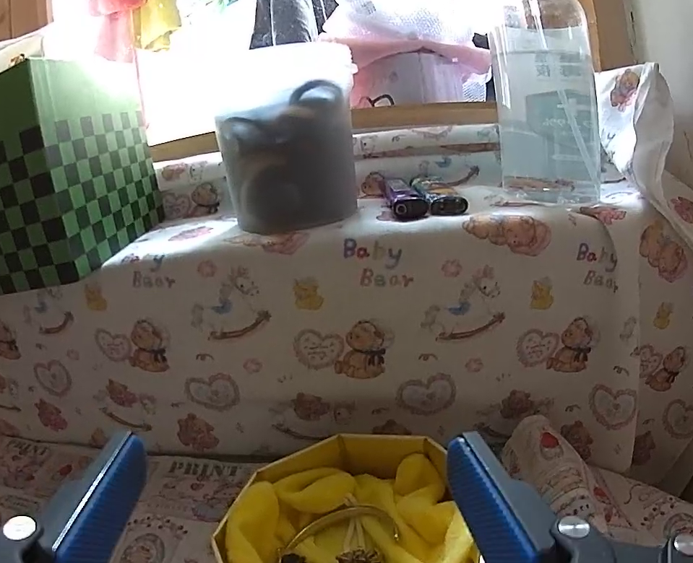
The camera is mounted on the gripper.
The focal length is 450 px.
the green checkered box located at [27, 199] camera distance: 19 cm
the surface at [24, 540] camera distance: 5 cm
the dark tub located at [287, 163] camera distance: 24 cm
